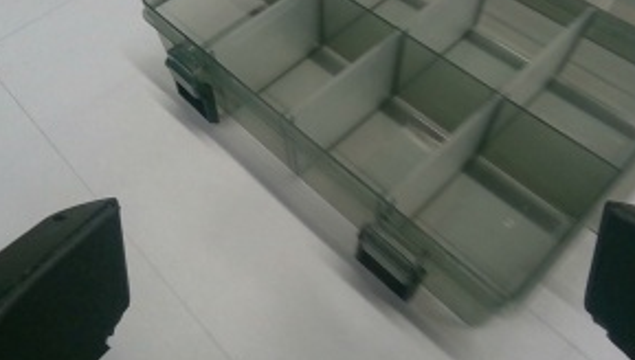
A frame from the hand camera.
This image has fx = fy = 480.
The distance between the camera and the latch at (387, 260) comes out to 164 mm.
The distance from the camera to the spot at pixel (5, 229) is 203 mm.
The spot at pixel (207, 137) is at a depth of 224 mm.
From where the picture was taken, the spot at pixel (438, 222) is about 197 mm away.
